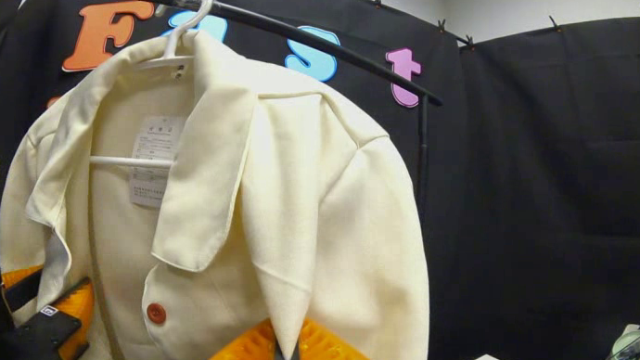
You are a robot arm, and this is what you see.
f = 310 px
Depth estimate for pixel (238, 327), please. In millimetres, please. 157 millimetres.
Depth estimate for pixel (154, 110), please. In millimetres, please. 229 millimetres.
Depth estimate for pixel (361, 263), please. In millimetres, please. 175 millimetres.
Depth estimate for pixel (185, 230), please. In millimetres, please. 159 millimetres.
